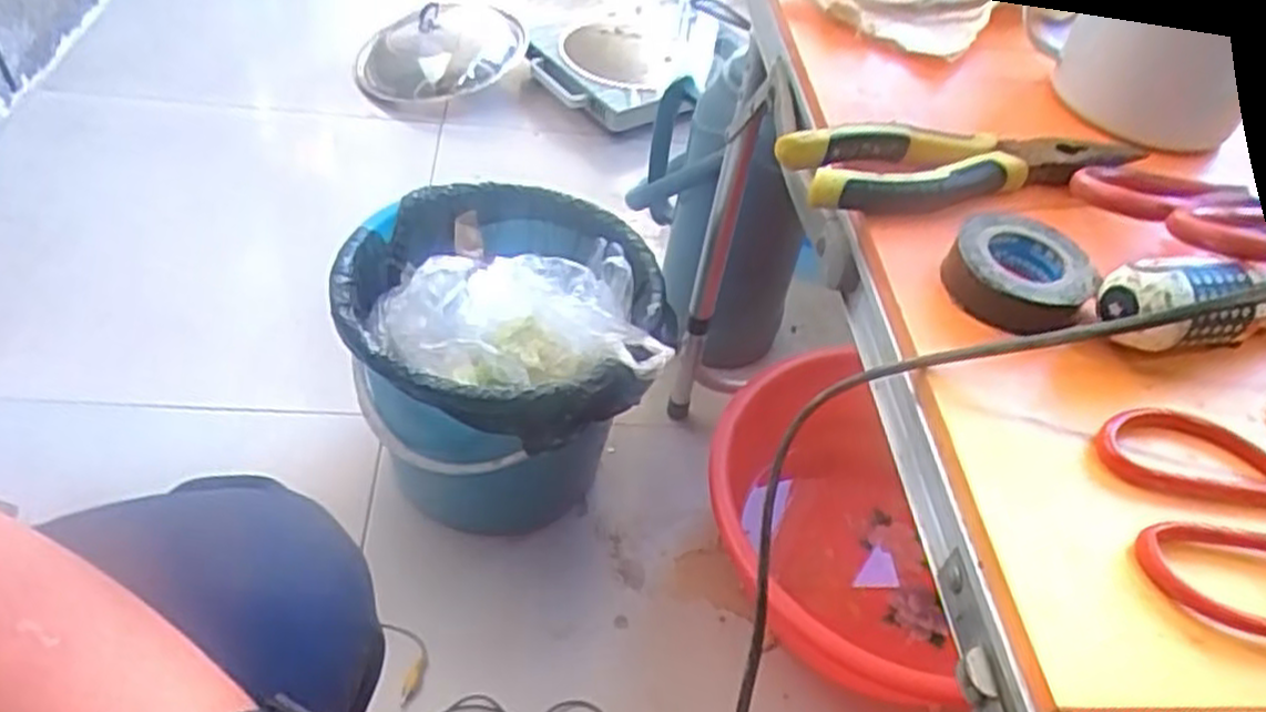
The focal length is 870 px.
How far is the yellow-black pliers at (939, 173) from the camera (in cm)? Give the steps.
Edge pixels: (773, 153), (1148, 153)
Real size across the view ≈ 16.7 cm
Apparent size = 1148 - 773 = 375 px
Depth = focal length × real size / apparent size = 870 × 16.7 / 375 = 38.7 cm
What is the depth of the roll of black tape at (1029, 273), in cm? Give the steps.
Edge pixels: (958, 230), (1091, 299)
Real size across the view ≈ 5.8 cm
Apparent size = √((1091 - 958)² + (299 - 230)²) = 150 px
Depth = focal length × real size / apparent size = 870 × 5.8 / 150 = 33.6 cm
